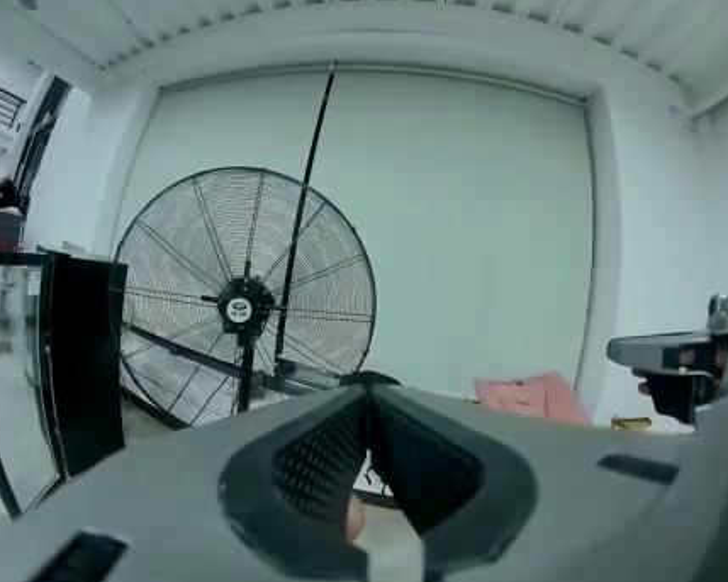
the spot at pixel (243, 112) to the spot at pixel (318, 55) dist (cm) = 67.7
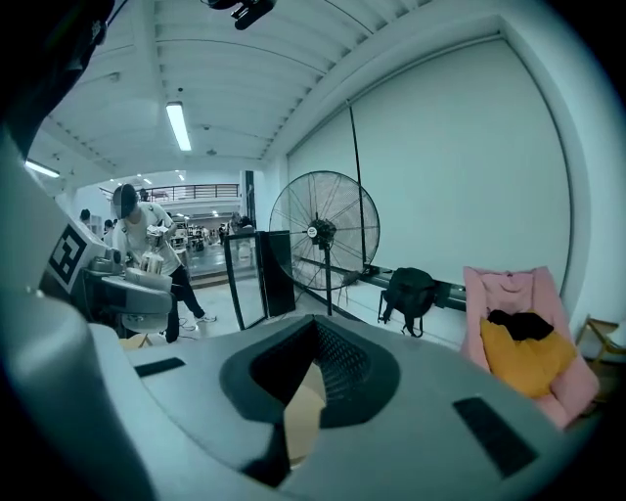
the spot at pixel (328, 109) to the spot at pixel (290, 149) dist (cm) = 128.0
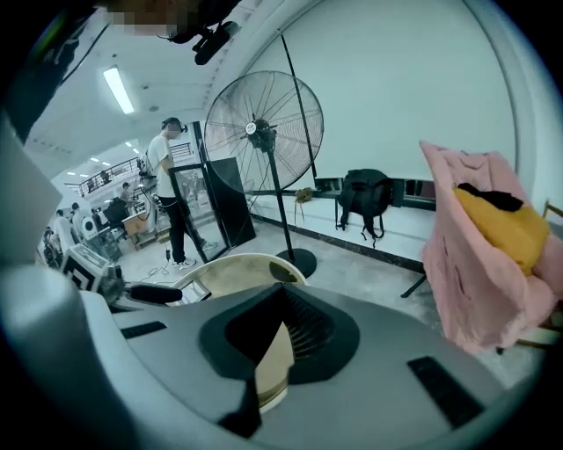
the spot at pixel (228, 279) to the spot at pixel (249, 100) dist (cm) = 104.9
